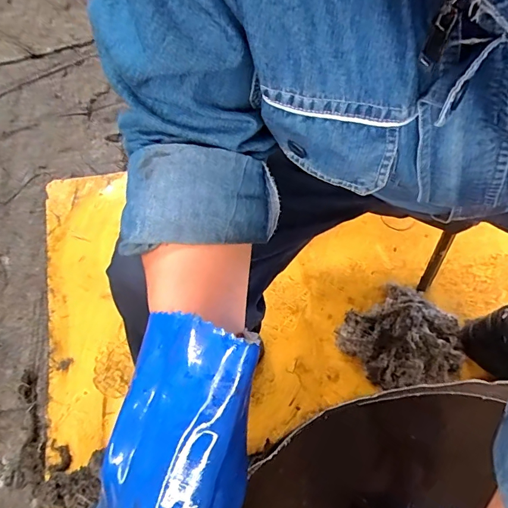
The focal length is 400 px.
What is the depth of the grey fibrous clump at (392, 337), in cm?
71.7
